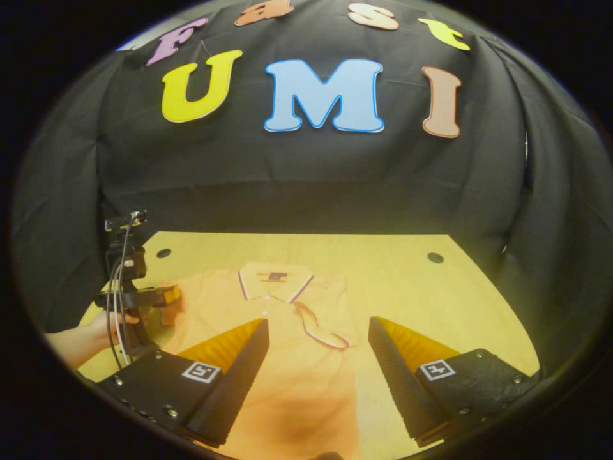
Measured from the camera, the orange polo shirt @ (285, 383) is 0.190 meters away.
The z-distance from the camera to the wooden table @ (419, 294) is 0.331 meters.
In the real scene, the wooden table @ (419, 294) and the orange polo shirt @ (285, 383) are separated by 0.296 meters, point to point.
